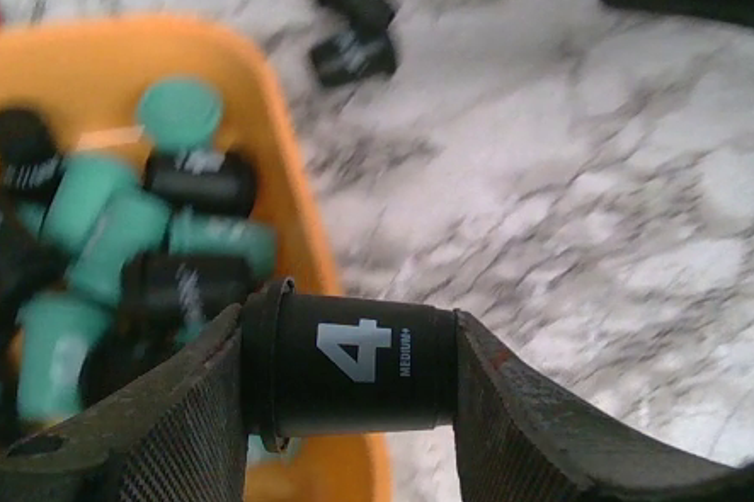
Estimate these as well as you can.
camera-to-black capsule at (210, 181) distance (millimetres): 278
width of the black capsule at (210, 181) in scene (millimetres): 26
the black capsule at (210, 181) estimated length (millimetres): 45
